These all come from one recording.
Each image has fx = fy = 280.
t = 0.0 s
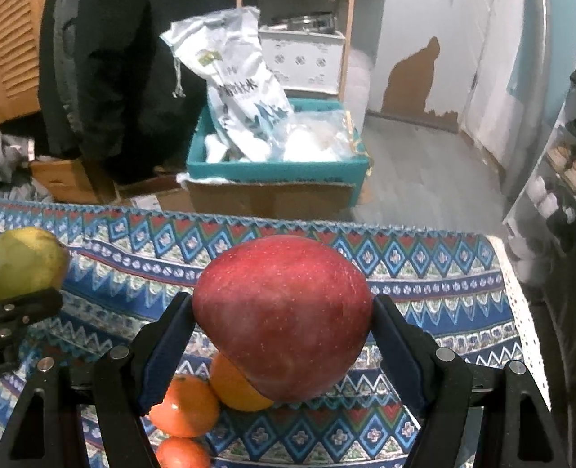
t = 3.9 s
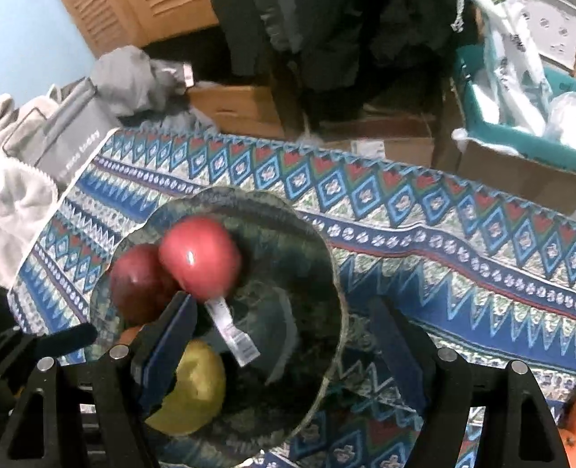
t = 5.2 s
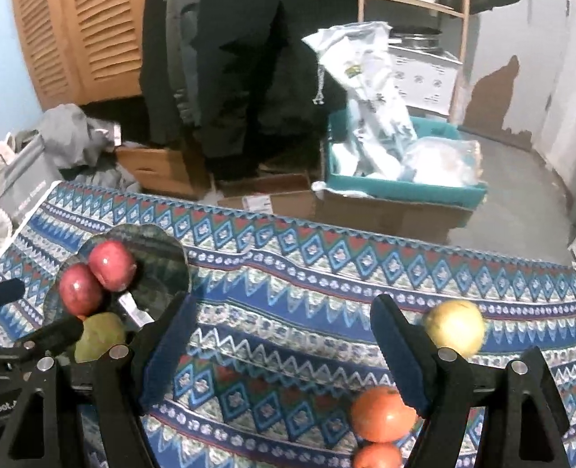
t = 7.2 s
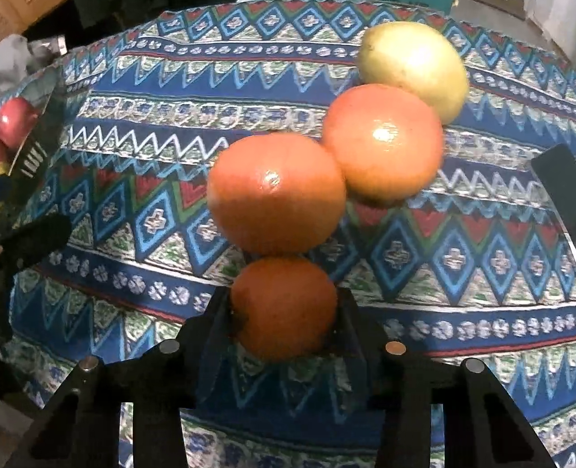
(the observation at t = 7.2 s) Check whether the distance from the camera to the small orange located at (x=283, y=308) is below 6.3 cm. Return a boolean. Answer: False
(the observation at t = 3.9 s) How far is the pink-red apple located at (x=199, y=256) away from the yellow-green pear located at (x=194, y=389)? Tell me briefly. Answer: 10.1 cm
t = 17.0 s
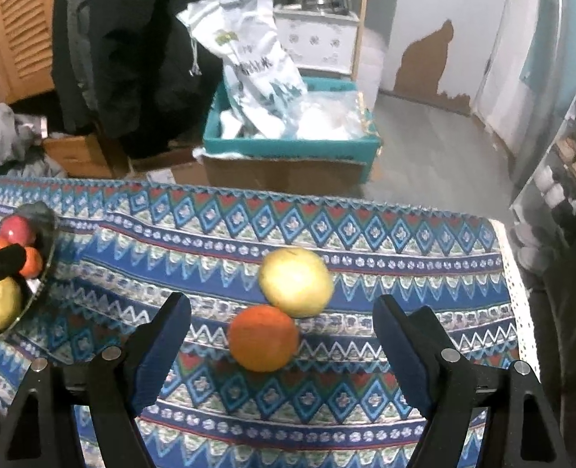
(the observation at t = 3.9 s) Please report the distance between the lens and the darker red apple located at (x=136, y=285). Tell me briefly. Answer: 20.7 cm.
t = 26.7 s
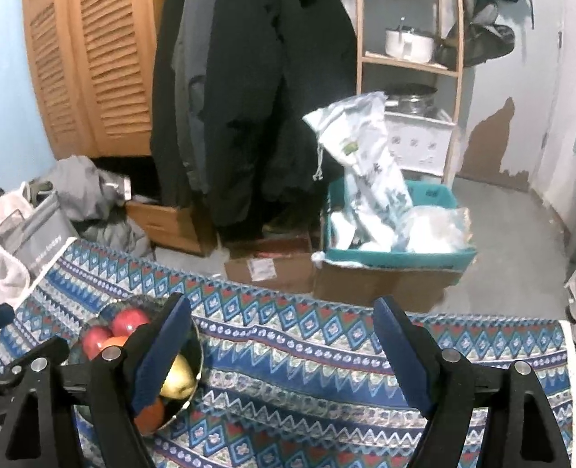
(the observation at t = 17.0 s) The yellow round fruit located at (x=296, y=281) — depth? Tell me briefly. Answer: I'd say 26.1 cm.
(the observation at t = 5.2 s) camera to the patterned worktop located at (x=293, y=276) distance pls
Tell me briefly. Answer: 33.7 cm.
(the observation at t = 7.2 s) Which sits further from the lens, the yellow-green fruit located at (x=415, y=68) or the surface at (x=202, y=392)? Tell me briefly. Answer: The yellow-green fruit located at (x=415, y=68), by depth.
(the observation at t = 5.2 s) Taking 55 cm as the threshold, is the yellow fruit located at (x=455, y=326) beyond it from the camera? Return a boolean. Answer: False
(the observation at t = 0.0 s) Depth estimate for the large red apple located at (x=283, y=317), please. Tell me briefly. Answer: Close to 9.0 cm.
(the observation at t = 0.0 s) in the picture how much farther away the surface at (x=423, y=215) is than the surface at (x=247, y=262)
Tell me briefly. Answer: Roughly 86.7 cm farther from the camera.
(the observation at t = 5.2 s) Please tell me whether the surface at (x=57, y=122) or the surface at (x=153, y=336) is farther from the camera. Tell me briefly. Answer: The surface at (x=57, y=122) is more distant.
